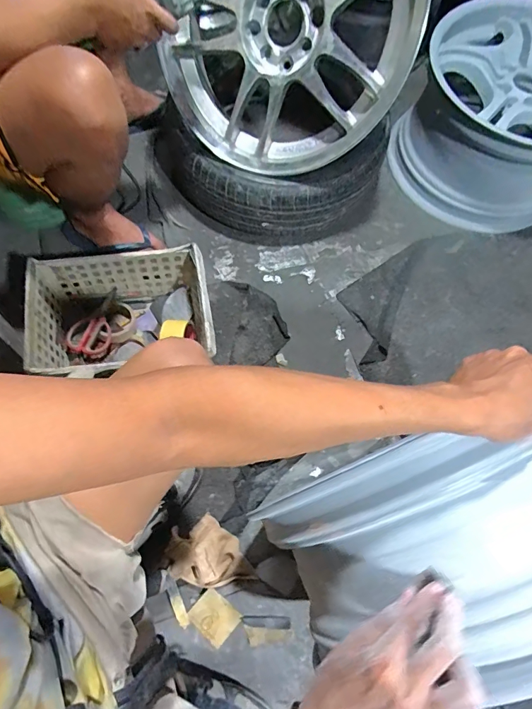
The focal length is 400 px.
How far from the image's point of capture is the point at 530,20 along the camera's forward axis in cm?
104.1

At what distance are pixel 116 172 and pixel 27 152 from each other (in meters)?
0.12

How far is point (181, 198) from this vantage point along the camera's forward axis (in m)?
1.00

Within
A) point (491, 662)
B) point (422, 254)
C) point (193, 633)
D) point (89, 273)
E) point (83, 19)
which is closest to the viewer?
point (491, 662)

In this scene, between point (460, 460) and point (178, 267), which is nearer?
point (460, 460)

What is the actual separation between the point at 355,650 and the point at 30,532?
0.33 meters

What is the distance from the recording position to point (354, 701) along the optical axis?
0.31 meters

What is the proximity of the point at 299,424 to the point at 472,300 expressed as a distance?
834mm

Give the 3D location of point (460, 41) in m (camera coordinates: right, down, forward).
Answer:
(0.420, -0.681, 1.011)

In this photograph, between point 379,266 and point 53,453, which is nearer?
point 53,453

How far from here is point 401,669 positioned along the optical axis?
30.6cm

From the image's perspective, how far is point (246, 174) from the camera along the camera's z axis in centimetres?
86.8

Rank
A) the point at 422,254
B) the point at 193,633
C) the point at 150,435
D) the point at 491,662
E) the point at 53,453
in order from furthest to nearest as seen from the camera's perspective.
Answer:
the point at 422,254
the point at 193,633
the point at 491,662
the point at 150,435
the point at 53,453

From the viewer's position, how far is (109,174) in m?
0.64

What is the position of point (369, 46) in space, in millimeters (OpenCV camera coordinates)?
(258, -794, 1177)

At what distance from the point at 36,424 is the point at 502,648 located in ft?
1.34

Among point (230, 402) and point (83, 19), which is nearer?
point (230, 402)

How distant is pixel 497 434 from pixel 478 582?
0.461 ft

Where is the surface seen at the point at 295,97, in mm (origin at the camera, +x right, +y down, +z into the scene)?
(51, -520, 903)

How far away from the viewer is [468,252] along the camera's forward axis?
1.04 m

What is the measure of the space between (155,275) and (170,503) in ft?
1.52

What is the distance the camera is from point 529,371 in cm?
35.5

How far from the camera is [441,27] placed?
3.260ft
